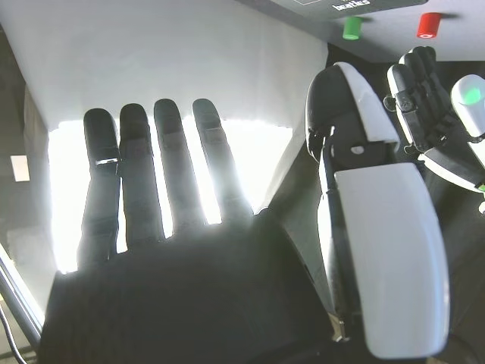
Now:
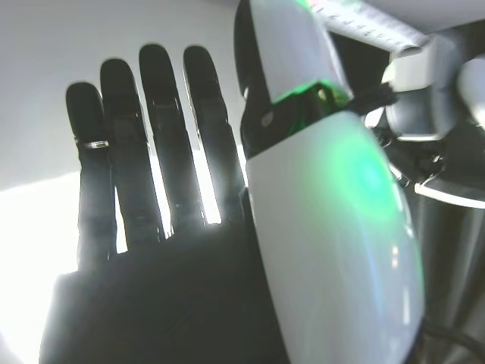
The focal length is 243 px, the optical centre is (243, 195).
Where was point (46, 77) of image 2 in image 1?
[137, 60]
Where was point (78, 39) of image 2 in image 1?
[160, 40]
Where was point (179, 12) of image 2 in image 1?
[226, 32]
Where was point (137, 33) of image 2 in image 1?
[197, 42]
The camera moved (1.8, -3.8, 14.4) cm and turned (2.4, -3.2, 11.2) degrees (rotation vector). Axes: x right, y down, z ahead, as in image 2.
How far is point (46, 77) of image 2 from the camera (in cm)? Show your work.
Match in image 1: (137, 60)
Lens distortion: too large to triangulate
Depth ≈ 21.8 cm
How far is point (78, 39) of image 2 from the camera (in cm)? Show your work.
Match in image 1: (160, 40)
Lens distortion: too large to triangulate
Depth ≈ 22.7 cm
